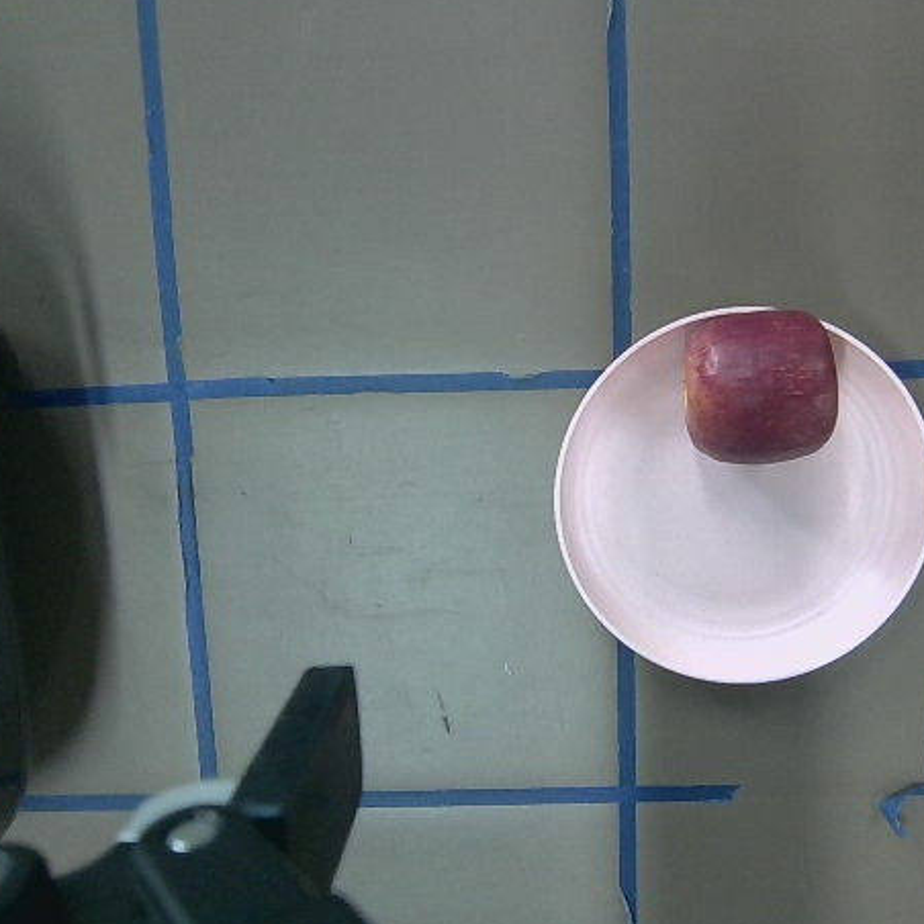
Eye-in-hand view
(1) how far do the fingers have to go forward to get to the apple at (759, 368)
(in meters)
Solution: 0.289 metres.
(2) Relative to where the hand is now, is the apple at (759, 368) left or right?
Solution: Right.
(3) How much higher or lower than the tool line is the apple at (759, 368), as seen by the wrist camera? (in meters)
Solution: 0.021 metres up.
